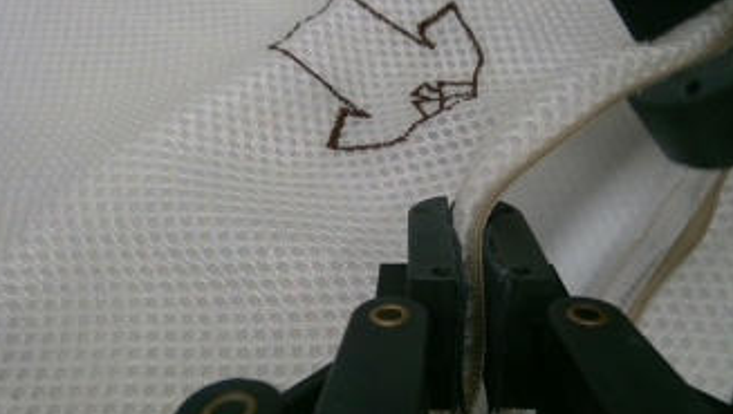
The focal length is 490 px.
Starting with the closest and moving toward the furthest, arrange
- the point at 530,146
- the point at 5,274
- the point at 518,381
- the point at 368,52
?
the point at 518,381, the point at 530,146, the point at 5,274, the point at 368,52

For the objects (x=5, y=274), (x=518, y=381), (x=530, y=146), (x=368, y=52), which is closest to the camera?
(x=518, y=381)

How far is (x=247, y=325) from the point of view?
4.15 inches

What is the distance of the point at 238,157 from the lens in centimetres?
14.3

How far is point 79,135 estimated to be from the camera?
0.157 metres

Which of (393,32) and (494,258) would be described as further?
(393,32)

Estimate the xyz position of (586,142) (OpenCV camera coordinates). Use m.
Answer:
(0.055, -0.016, 0.116)

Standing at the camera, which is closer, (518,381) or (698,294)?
(518,381)

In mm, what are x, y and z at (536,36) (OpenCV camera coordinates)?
(56, -56, 155)

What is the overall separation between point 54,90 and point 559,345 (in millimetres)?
176

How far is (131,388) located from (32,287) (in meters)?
0.037

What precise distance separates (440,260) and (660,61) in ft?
0.204

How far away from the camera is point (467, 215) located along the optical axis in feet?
0.301

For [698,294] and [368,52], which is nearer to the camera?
[698,294]

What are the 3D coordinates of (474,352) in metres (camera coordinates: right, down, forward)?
(0.019, 0.025, 0.083)

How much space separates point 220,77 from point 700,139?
136 mm

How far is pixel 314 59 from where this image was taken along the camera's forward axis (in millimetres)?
156

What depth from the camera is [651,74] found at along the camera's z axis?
0.090 metres

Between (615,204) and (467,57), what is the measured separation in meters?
0.071

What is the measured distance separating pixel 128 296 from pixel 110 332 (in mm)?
13

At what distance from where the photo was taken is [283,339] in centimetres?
10.2

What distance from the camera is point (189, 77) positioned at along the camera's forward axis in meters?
0.164

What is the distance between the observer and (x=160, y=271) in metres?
0.127
